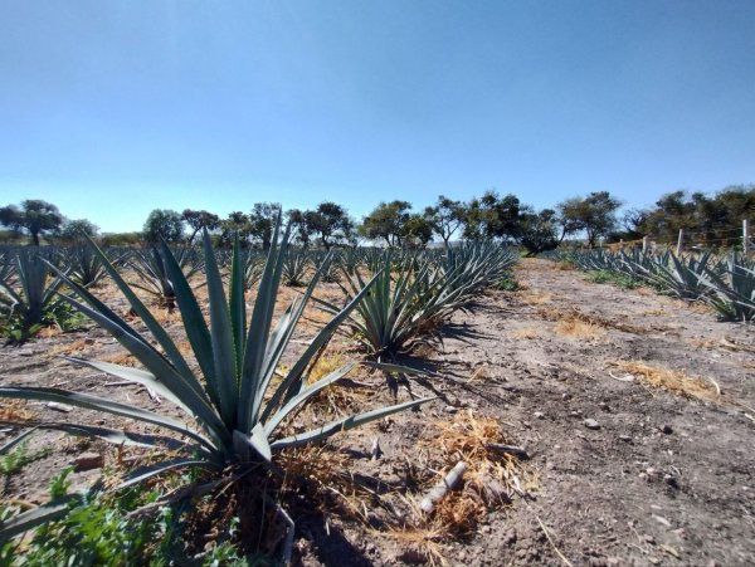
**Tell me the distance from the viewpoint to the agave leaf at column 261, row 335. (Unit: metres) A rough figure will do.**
approx. 1.43 metres

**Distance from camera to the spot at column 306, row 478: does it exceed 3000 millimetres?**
no

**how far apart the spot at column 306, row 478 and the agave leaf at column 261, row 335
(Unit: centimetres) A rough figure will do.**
approx. 50 centimetres

